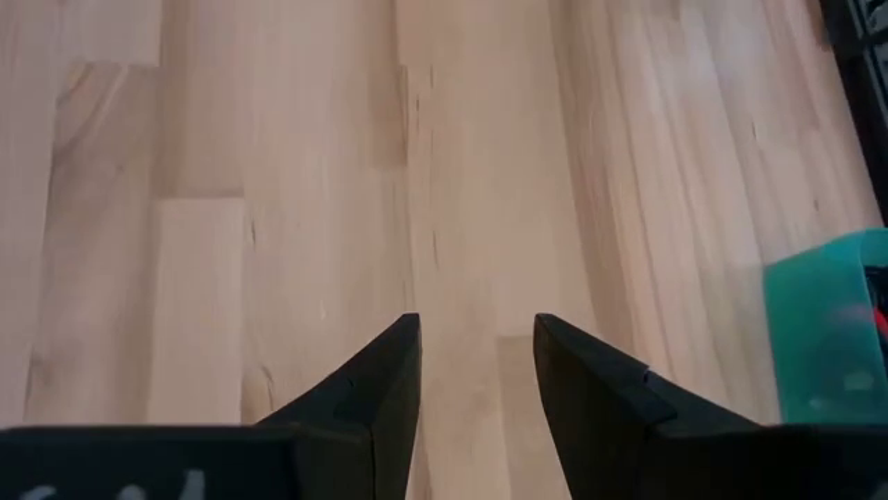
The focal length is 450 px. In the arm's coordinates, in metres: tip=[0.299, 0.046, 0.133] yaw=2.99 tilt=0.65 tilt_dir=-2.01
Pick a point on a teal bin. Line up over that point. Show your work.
Teal bin: pixel (822, 318)
Where the gripper would land: (404, 353)
Error right in the picture: about 0.264 m
Error up in the picture: about 0.023 m
Picture right, in the arm's axes = (cos(yaw), sin(yaw)) = (cos(2.99), sin(2.99)) = (-0.989, 0.151)
Picture up, in the arm's axes = (-sin(yaw), cos(yaw)) = (-0.151, -0.989)
Move = error right * picture right + error up * picture up = 0.264 * (-0.989, 0.151) + 0.023 * (-0.151, -0.989) = (-0.265, 0.017) m
Goal = tip + move = (0.299, 0.046) + (-0.265, 0.017) = (0.034, 0.063) m
Distance to move = sqrt((-0.265)^2 + 0.017^2) = 0.266 m
Already lined up (within 0.02 m)? 0.266 >= 0.02, so no
